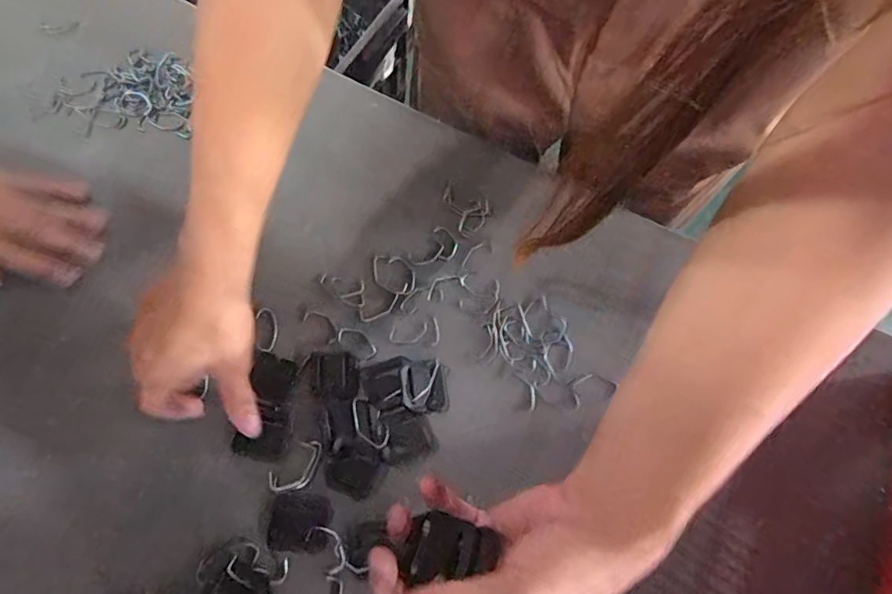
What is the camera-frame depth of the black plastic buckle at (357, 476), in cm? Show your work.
Opposite edges: (329, 457), (376, 484)
True span across the line of sight: about 3.8 cm
Span in the image = sqrt((376 - 329)^2 + (484 - 457)^2) = 54 px
Focal length: about 520 px
Distance = focal length * true span / span in the image = 520 * 3.8 / 54 = 36.6 cm
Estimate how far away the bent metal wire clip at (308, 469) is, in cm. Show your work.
Opposite edges: (270, 491), (322, 447)
True span across the line of sight: about 4.8 cm
Span in the image = sqrt((322 - 270)^2 + (491 - 447)^2) = 68 px
Distance = focal length * true span / span in the image = 520 * 4.8 / 68 = 36.7 cm
